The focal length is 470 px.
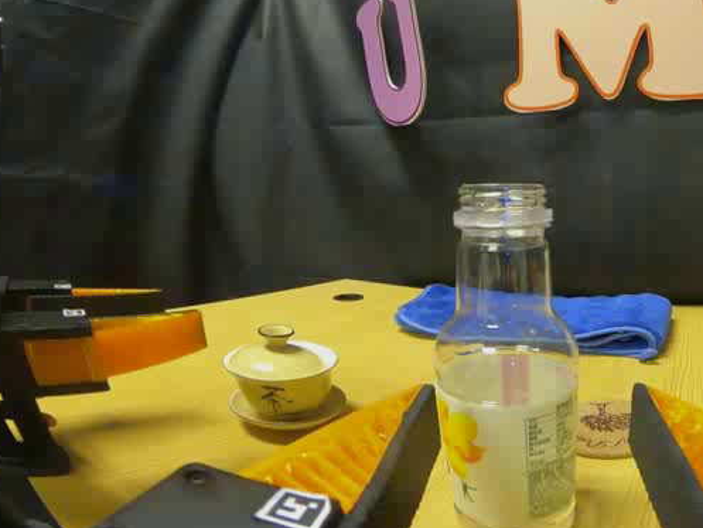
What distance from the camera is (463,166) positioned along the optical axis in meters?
0.775

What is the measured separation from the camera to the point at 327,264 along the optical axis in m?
1.083

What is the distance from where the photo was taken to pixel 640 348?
405 mm

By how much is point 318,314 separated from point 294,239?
0.434m

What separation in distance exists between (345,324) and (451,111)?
1.530 ft

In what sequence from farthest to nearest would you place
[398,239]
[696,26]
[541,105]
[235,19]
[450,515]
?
[235,19], [398,239], [541,105], [696,26], [450,515]

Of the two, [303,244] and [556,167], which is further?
[303,244]

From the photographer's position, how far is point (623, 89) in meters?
0.541

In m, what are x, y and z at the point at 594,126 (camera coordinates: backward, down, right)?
(-0.588, -0.241, 0.367)

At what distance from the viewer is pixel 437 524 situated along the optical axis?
0.728 feet

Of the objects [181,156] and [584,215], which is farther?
[181,156]

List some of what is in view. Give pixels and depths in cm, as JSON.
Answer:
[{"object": "round coaster", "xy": [607, 428], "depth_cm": 25.8}]

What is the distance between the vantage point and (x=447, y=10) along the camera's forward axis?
73.4 cm

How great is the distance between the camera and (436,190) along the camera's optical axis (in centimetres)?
82.8

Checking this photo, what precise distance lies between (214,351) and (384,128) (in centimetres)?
59.2

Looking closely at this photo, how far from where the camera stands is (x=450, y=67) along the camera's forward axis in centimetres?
75.3

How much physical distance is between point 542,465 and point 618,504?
0.101m

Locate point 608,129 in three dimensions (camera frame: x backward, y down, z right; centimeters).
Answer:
(-57.3, -23.3, 38.3)
